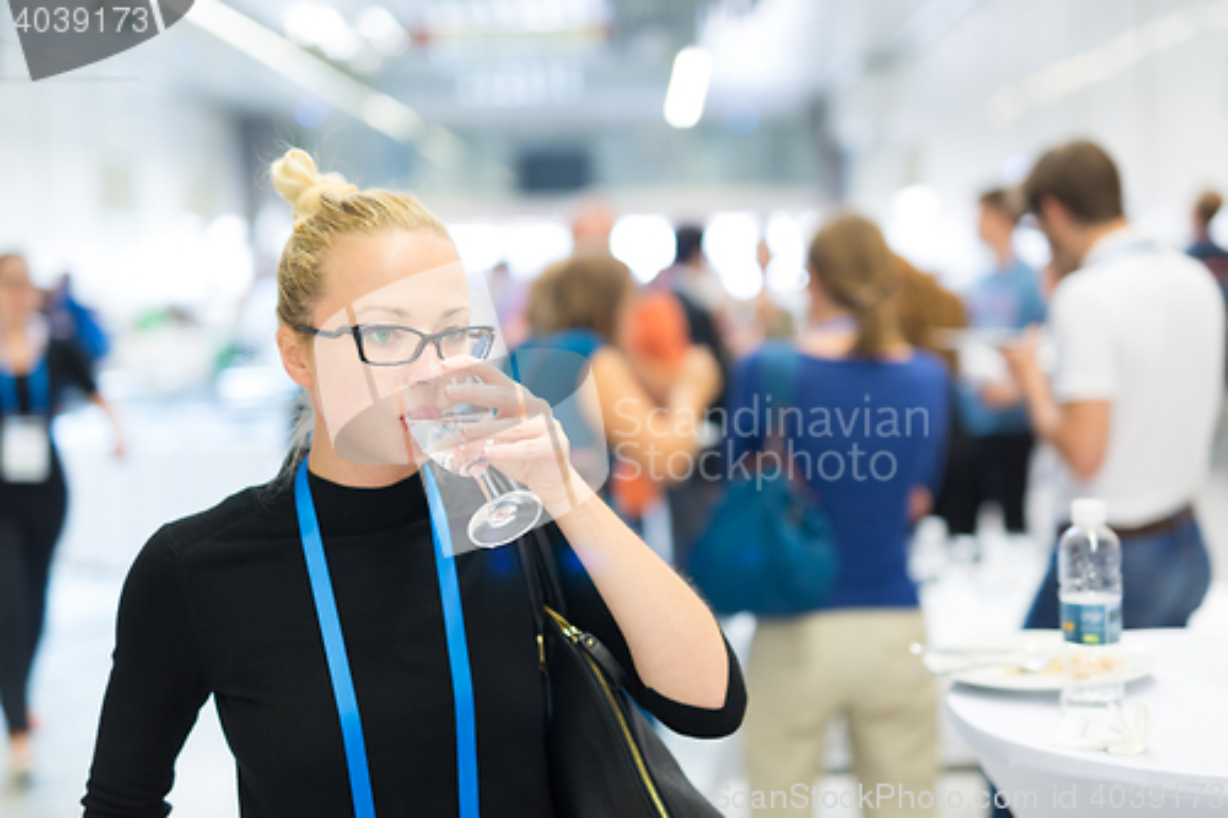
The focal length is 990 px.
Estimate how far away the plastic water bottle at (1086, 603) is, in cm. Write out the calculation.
Edges: (1090, 498), (1092, 707)
True size ≈ 28.4 cm
Size in pixels = √((1092 - 1090)² + (707 - 498)²) = 209 px
Distance = focal length × true size / size in pixels = 990 × 28.4 / 209 = 134.5 cm
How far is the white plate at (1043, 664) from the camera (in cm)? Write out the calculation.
Edges: (922, 660), (1152, 660)
True size ≈ 32.2 cm
Size in pixels = 1152 - 922 = 230 px
Distance = focal length × true size / size in pixels = 990 × 32.2 / 230 = 138.6 cm
